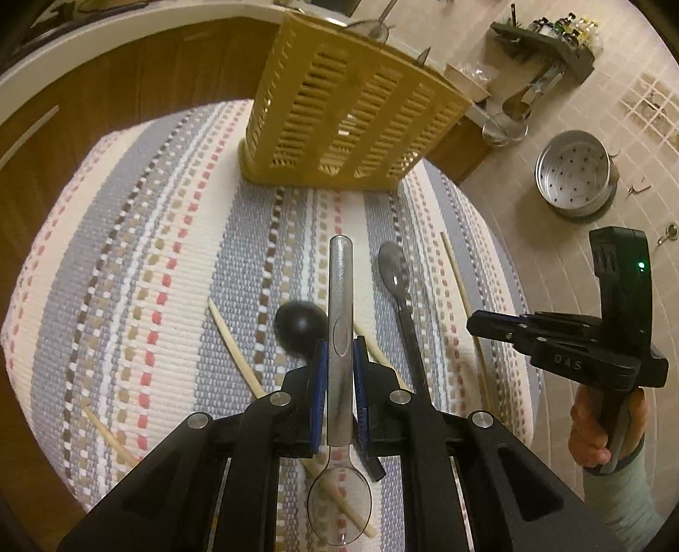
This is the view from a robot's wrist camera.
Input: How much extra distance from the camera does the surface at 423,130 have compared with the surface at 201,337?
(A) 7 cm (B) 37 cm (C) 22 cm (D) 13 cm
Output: A
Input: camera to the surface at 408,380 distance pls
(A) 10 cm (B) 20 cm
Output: B
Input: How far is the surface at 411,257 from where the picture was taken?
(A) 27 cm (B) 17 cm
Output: A
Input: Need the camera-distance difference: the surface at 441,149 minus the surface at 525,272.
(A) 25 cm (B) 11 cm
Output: A
